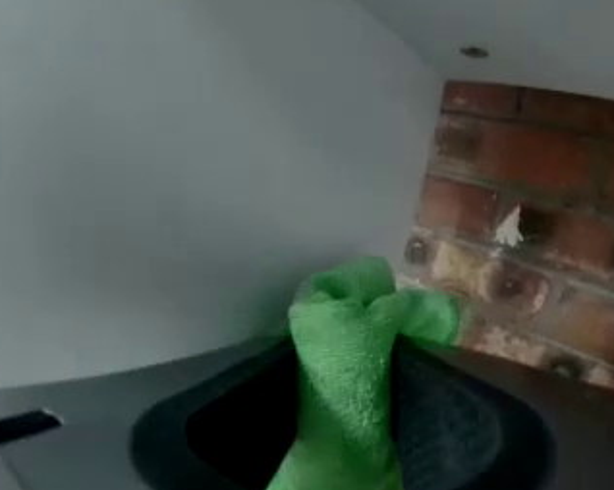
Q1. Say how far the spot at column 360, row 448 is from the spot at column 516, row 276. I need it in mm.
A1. 212

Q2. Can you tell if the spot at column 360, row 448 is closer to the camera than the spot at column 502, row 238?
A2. Yep

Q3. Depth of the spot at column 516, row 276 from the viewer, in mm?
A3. 220

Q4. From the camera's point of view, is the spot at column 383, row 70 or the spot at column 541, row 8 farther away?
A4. spot at column 383, row 70

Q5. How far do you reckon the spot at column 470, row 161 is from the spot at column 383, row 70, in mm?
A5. 161

